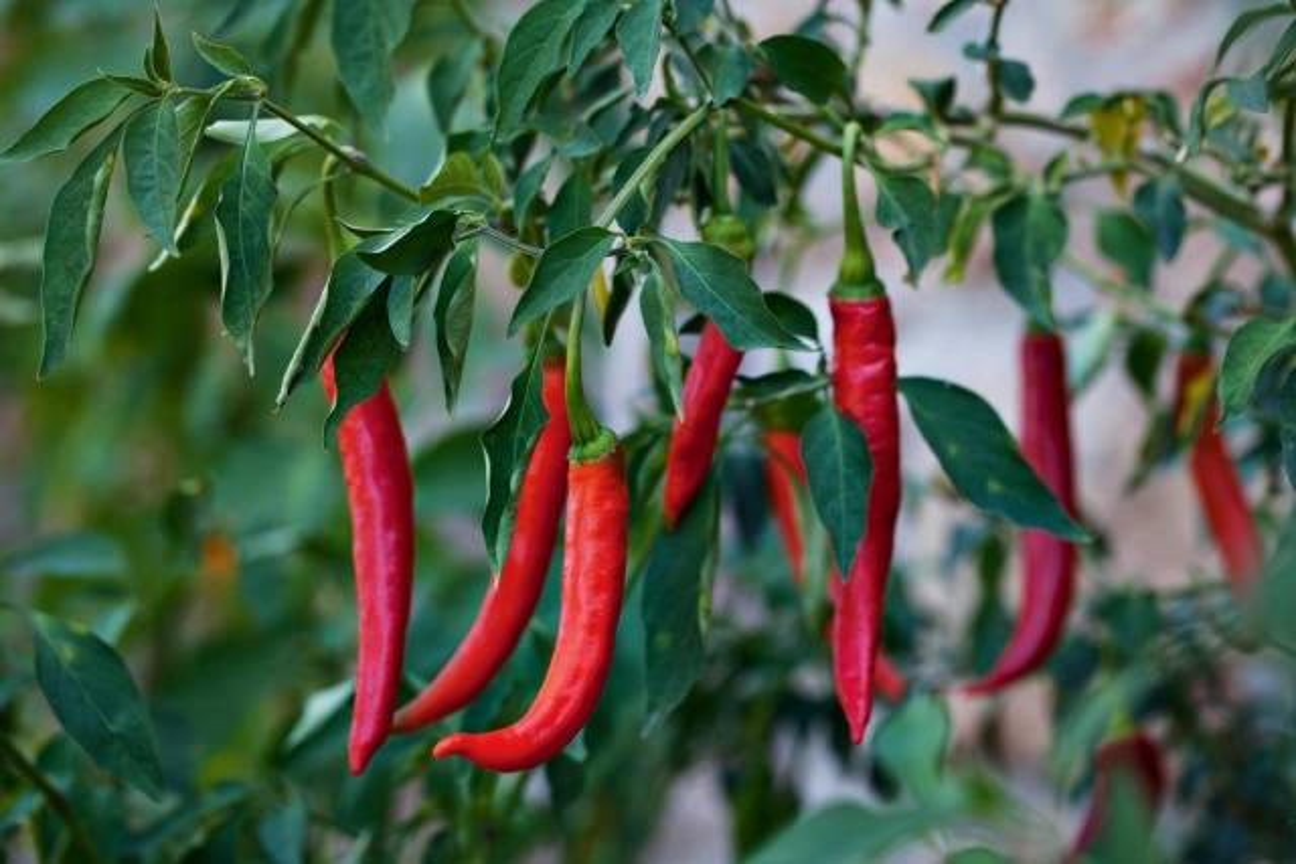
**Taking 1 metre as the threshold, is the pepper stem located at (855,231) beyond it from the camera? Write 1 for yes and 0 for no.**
0

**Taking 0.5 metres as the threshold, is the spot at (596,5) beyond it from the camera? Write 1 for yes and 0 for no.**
1

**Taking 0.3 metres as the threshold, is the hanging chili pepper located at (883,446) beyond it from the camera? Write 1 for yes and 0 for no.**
1

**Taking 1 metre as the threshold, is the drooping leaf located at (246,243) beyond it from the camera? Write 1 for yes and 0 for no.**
0

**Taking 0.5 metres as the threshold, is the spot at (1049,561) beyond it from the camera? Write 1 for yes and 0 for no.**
1

